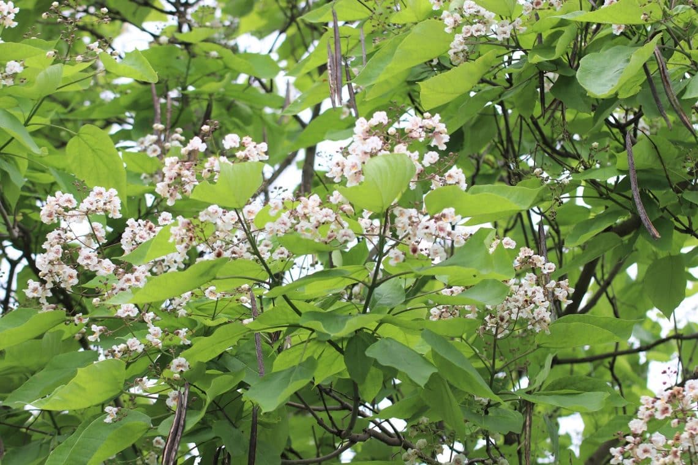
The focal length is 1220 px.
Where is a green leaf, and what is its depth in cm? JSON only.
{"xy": [483, 201], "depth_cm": 214.2}
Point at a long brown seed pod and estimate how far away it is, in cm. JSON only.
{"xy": [637, 189], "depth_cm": 246.6}
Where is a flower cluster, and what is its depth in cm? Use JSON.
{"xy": [388, 142], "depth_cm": 227.4}
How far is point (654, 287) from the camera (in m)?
3.015
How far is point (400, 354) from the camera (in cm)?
220.5
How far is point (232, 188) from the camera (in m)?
2.138
